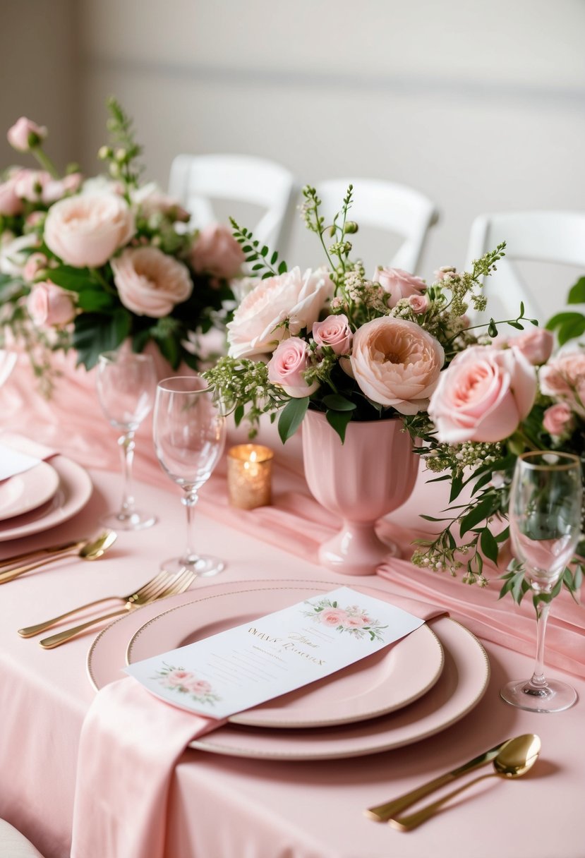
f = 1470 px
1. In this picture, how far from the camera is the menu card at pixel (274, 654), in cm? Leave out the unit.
115.4
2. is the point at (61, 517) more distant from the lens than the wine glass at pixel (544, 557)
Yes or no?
yes
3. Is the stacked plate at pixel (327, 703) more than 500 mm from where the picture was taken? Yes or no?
yes
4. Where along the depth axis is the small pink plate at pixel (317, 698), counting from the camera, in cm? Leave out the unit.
109.7
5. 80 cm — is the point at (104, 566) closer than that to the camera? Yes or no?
no
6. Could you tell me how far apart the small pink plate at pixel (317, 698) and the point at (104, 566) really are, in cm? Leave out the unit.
35.1
